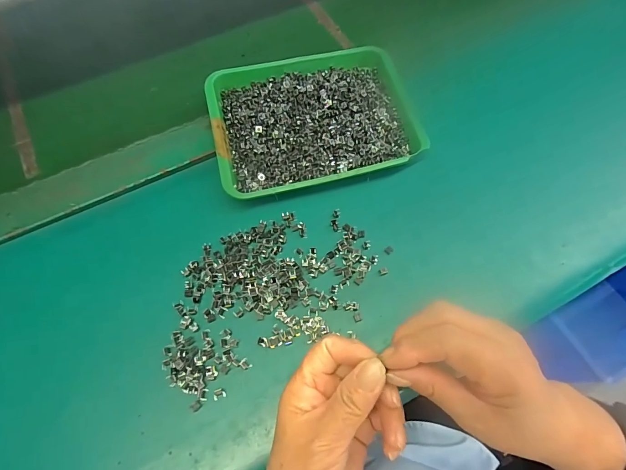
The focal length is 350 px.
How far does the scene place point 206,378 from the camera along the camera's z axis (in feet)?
0.92

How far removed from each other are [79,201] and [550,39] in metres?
0.63

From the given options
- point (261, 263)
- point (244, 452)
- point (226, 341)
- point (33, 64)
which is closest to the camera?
point (244, 452)

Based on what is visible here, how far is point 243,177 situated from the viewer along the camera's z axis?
0.36 meters

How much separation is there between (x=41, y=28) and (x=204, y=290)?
45.6cm

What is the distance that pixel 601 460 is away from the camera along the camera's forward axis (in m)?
0.21

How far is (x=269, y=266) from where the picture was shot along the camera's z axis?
32.2 cm

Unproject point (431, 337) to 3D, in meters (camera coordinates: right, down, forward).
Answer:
(0.066, 0.057, 0.194)

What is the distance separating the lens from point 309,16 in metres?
0.50

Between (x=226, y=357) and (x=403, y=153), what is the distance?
0.27 metres

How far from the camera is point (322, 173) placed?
351 millimetres

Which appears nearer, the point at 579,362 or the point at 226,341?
the point at 226,341

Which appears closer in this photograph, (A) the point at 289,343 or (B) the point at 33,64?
(A) the point at 289,343

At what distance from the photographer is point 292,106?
37.8cm

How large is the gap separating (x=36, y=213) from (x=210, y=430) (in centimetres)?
27.3

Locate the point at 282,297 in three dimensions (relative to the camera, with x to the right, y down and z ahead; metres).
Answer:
(-0.027, 0.056, 0.309)

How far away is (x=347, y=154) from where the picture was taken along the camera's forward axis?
36.0 centimetres

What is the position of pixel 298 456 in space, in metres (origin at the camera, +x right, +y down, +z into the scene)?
(-0.008, 0.127, 0.200)

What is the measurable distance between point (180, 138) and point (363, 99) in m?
0.21

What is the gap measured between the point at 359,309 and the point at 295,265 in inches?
2.74

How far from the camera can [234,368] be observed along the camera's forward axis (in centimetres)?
28.5

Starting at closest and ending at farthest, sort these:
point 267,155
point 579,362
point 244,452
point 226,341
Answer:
point 244,452, point 226,341, point 267,155, point 579,362

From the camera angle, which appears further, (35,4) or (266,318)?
(35,4)
